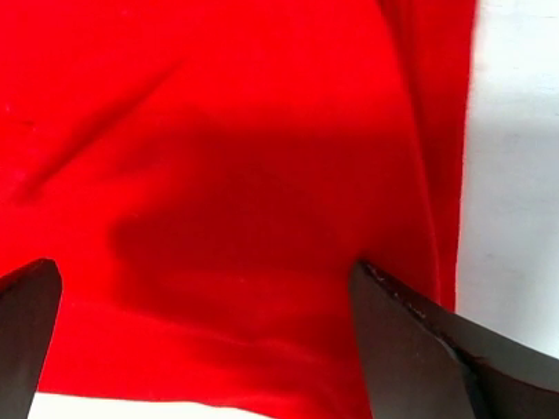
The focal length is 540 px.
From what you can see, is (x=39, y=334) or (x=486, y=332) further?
(x=39, y=334)

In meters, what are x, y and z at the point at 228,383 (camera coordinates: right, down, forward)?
(-0.018, 0.059, 0.182)

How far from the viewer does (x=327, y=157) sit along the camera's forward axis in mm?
133

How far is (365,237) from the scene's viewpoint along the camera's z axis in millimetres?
142

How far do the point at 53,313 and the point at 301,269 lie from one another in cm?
6.8

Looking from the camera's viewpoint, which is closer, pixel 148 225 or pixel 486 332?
pixel 486 332

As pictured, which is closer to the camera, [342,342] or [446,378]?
[446,378]

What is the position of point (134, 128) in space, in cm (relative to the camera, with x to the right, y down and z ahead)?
(-3.8, -2.1, 13.8)

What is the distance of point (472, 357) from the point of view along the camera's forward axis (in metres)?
0.086

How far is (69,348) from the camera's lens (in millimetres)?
185

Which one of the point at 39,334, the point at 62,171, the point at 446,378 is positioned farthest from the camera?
the point at 62,171

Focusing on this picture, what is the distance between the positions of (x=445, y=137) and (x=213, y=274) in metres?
0.073

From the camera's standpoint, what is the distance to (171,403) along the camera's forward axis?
0.644 ft

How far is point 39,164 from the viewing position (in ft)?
0.485

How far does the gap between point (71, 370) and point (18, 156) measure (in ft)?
0.288

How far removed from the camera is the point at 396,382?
11.3 centimetres

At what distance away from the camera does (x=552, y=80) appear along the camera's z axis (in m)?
0.117

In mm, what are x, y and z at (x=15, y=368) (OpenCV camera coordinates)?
(-58, 35, 113)

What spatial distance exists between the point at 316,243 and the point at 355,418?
66 mm

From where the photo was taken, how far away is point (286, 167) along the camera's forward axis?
0.137 metres

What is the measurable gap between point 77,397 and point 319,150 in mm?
164

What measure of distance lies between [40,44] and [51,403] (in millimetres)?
169

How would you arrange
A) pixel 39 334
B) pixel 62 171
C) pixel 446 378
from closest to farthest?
pixel 446 378
pixel 39 334
pixel 62 171
